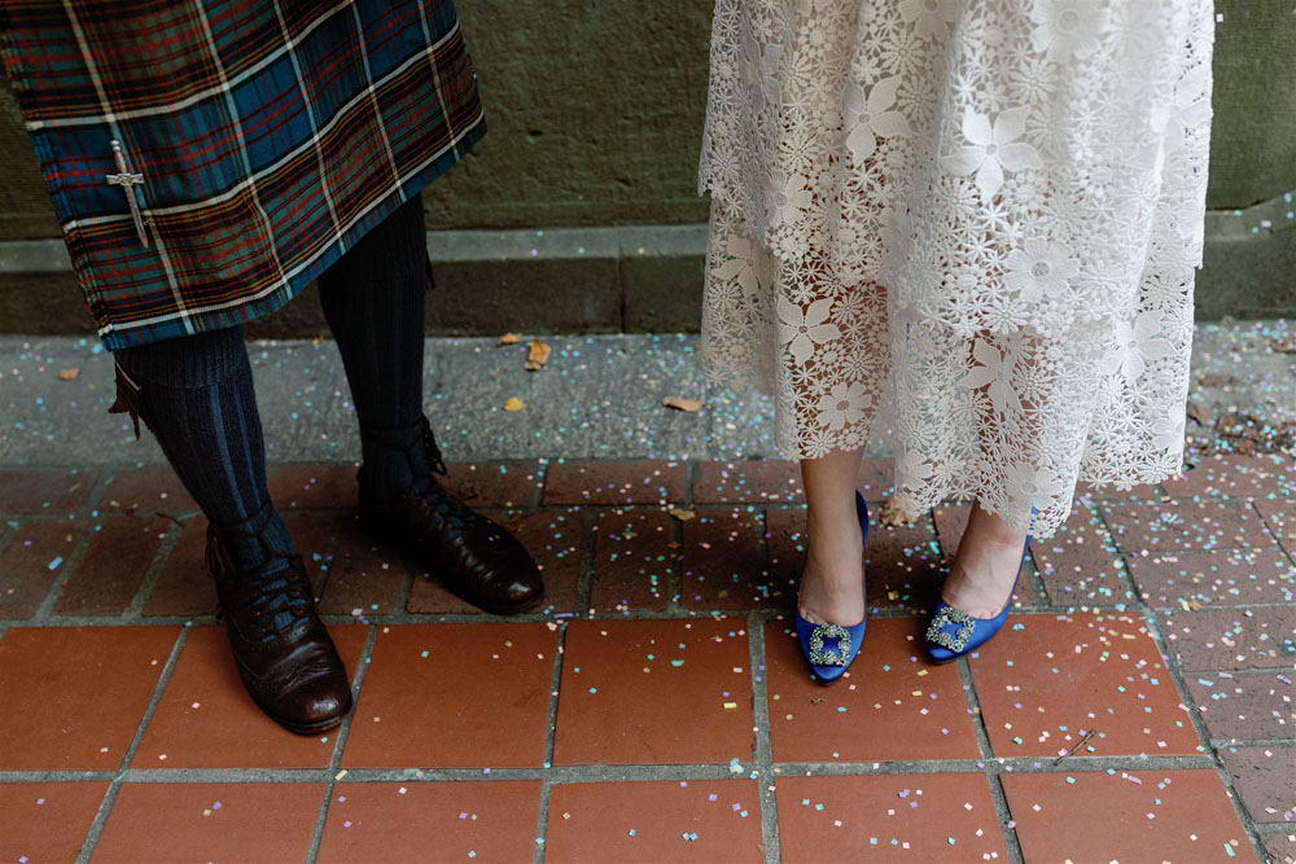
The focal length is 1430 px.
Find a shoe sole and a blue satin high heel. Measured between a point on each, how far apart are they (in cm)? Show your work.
Shoe sole: pixel (414, 551), depth ≈ 181.5 cm
Blue satin high heel: pixel (833, 632), depth ≈ 165.6 cm
Gap in the image plane ≈ 51.9 cm
Depth gap = 181.5 - 165.6 = 15.9 cm
Distance = √(gap in the image plane² + depth gap²) = √(51.9² + 15.9²) = 54.3 cm
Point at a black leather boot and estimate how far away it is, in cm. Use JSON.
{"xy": [280, 647], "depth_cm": 165.5}
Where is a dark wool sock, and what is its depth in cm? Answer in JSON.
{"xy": [384, 343], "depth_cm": 168.4}
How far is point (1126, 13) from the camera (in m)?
1.24
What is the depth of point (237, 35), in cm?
136.2
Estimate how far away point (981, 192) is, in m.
1.29
